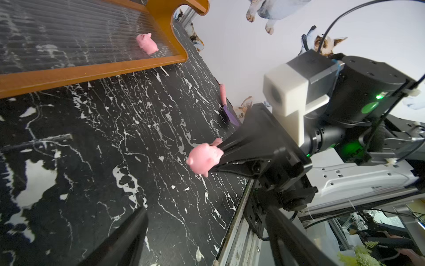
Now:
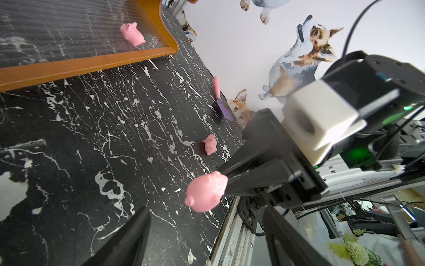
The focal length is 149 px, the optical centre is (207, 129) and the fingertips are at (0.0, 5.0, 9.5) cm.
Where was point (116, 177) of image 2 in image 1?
[131, 172]
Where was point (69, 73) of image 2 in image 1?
[92, 77]
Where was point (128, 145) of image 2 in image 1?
[142, 143]
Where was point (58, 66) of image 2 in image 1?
[83, 70]
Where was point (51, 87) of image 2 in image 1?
[77, 88]
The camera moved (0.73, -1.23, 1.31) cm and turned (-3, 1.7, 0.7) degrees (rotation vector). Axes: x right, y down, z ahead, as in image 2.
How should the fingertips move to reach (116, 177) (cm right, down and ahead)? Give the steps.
Same point in image 1: (131, 172)
Lens distortion: small
With the camera's turn undone = (131, 172) rotated by (3, -1.7, -0.7) degrees = (127, 165)
Shift in y = 165 - 177 = -12 px
Pixels from centre = 165 - 129 = 36 px
Depth = (focal length * move down - pixels from centre * move ahead) / shift = (149 * (-1.23) - 36 * 1.31) / (-12) = (-183.27 - 47.16) / (-12) = -230.43 / (-12) = 19.2 cm
Right of the camera: about -11.8 cm
Down from the camera: about 5.7 cm
From the fingertips = (right, down, depth) - fingertips = (-11.8, 5.7, 19.2) - (0.0, 5.0, 9.5) = (-11.8, 0.7, 9.7) cm
If I closed now, would that point be between the fingertips? no
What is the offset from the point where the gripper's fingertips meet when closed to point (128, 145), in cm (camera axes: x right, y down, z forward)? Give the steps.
Same point in image 1: (142, 143)
Lens distortion: small
With the camera's turn undone = (142, 143) rotated by (3, -1.7, -0.7) degrees = (137, 136)
Shift in x = 137 - 128 = 9 px, too small to triangulate
Depth: about 23.5 cm
Right of the camera: about -12.5 cm
Down from the camera: about 2.3 cm
From the fingertips = (right, down, depth) - fingertips = (-12.5, 2.3, 23.5) - (0.0, 5.0, 9.5) = (-12.5, -2.7, 14.0) cm
If I closed now, would that point be between the fingertips? no
